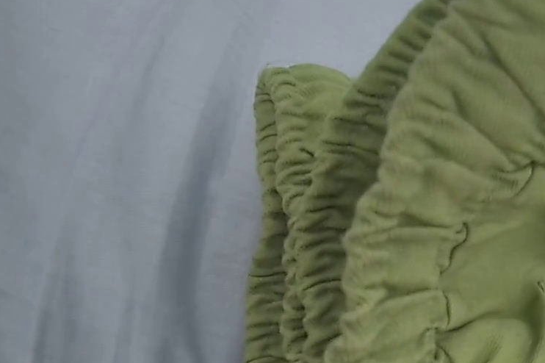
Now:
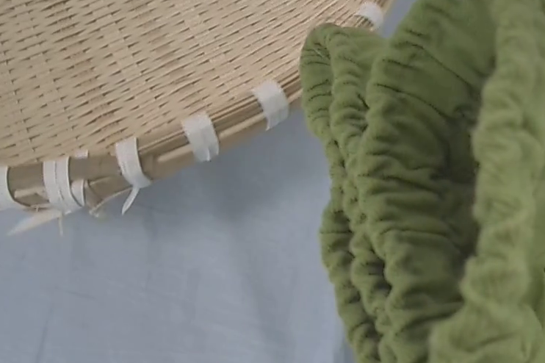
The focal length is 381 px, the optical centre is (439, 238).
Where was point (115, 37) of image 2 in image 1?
out of view
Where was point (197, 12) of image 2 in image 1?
out of view
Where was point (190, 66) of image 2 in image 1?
out of view
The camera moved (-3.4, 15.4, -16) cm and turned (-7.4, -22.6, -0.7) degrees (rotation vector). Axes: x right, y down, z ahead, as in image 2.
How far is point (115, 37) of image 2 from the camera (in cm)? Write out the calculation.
Match in image 1: out of view, so can't triangulate
Estimated depth ≈ 15.3 cm
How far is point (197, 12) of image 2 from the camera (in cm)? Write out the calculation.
Match in image 1: out of view, so can't triangulate
Estimated depth ≈ 17.5 cm
